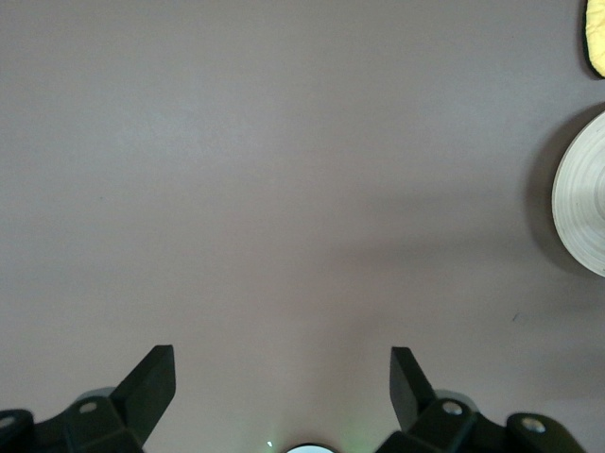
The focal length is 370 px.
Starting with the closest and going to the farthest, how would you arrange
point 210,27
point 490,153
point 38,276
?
point 210,27, point 490,153, point 38,276

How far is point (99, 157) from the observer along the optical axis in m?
0.604

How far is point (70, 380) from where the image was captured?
2.249ft

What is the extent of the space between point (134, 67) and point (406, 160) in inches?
18.12

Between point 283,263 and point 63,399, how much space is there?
502 mm

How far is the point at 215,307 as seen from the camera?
0.655m

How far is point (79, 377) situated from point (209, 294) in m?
0.303

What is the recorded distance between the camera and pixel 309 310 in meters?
0.656

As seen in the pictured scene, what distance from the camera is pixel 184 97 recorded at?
23.01 inches

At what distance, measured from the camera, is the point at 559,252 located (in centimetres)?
63.6

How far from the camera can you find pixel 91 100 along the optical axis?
0.586 meters

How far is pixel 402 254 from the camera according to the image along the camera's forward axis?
63.6 centimetres

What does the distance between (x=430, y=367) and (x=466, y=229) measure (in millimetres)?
265

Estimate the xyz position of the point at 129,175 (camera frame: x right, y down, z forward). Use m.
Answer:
(-0.293, -0.093, 0.609)

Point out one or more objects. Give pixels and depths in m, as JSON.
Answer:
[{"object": "table", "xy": [280, 382], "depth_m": 0.685}]

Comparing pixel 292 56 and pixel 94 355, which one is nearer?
pixel 292 56

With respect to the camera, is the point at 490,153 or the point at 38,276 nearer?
the point at 490,153

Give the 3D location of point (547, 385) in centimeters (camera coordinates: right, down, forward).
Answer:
(45.7, 29.3, 68.5)
